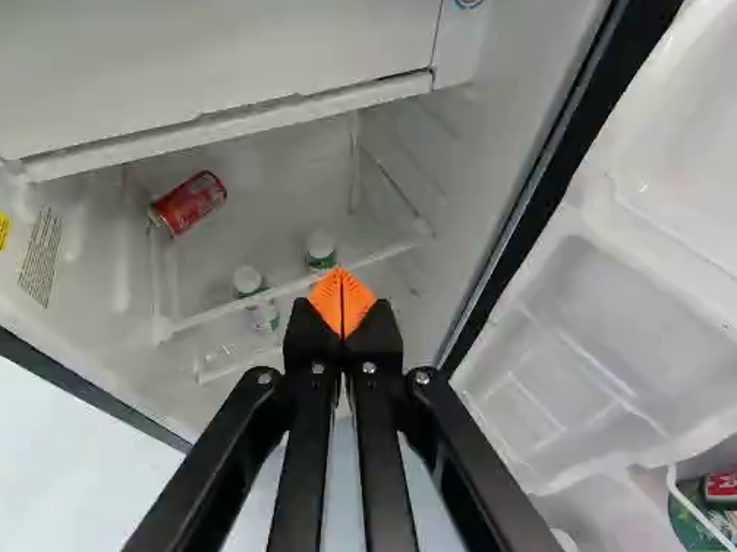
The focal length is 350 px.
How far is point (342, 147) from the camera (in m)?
0.665
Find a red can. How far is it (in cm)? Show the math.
Pixel: (188, 202)
Edge pixels: (175, 186), (198, 221)
Apparent size = √((198 - 175)² + (221 - 186)²) = 42 px
Actual size ≈ 6.8 cm
Distance = focal length × actual size / apparent size = 350 × 6.8 / 42 = 56.7 cm
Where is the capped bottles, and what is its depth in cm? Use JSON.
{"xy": [321, 251], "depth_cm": 55.6}
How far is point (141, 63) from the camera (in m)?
0.221
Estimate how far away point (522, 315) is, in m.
0.329
